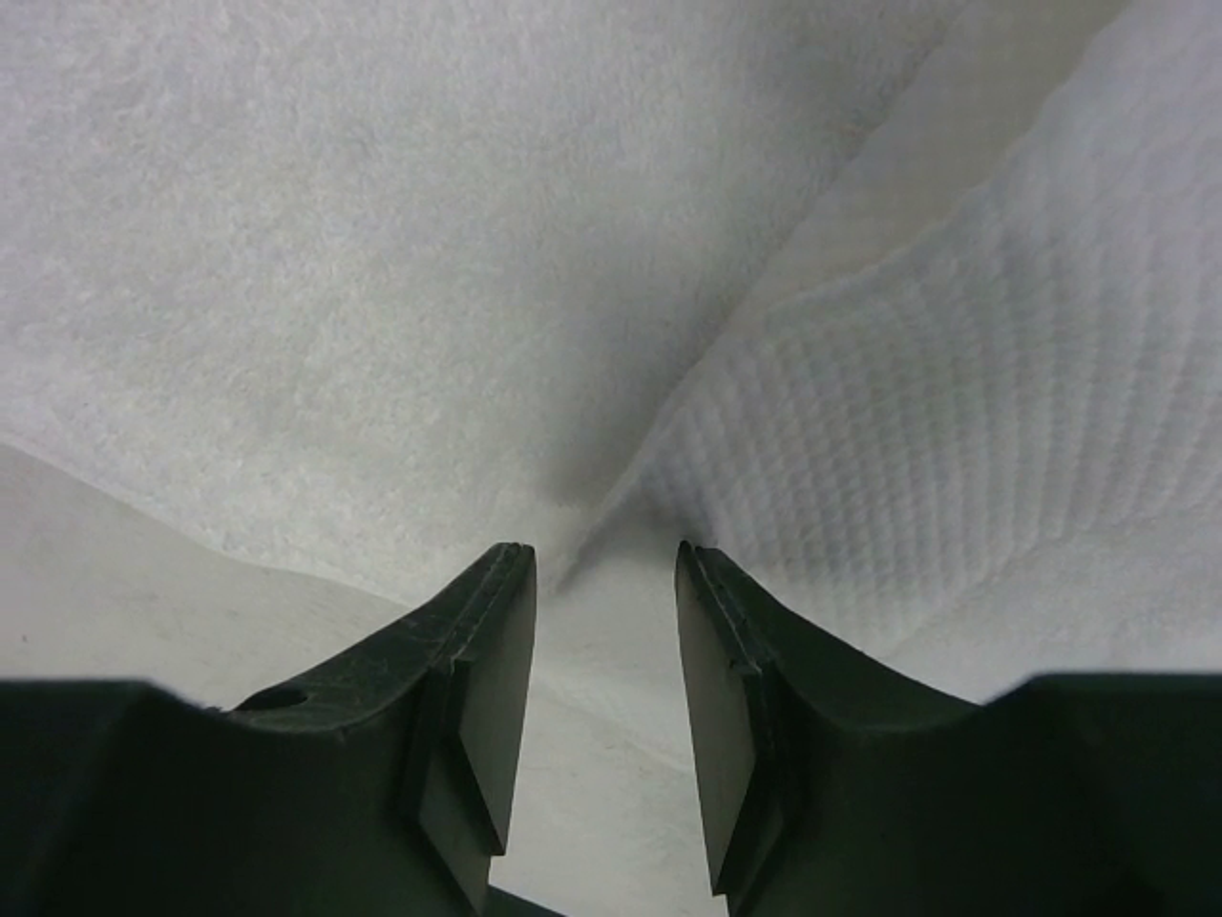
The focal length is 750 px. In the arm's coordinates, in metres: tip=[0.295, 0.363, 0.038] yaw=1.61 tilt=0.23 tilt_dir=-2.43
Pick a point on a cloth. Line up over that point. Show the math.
Cloth: at (367, 277)
Spot straight below the gripper: (609, 471)
Error right in the picture ≈ -0.048 m
Error up in the picture ≈ 0.043 m
Picture right, in the arm's axes = (cos(yaw), sin(yaw)) = (cos(1.61), sin(1.61)) = (-0.039, 0.999)
Picture up, in the arm's axes = (-sin(yaw), cos(yaw)) = (-0.999, -0.039)
Move = error right × picture right + error up × picture up = -0.048 × (-0.039, 0.999) + 0.043 × (-0.999, -0.039) = (-0.041, -0.050) m
Target = tip + move = (0.295, 0.363) + (-0.041, -0.050) = (0.254, 0.313) m
Length of the move = √((-0.041)² + (-0.050)²) = 0.065 m
Lined up already (within 0.02 m)? 0.065 ≥ 0.02, so no
